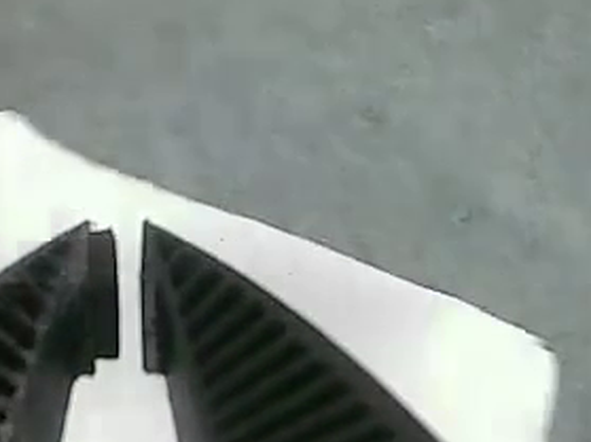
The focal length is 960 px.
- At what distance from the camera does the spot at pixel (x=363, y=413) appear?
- 101 millimetres
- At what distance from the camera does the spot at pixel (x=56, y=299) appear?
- 119 millimetres
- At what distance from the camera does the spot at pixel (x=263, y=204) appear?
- 281 millimetres
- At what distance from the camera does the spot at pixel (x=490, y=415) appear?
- 276 millimetres
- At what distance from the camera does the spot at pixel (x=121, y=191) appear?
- 234 millimetres
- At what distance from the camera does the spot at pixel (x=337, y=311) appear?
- 259 millimetres
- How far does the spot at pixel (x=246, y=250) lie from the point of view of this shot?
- 248 millimetres
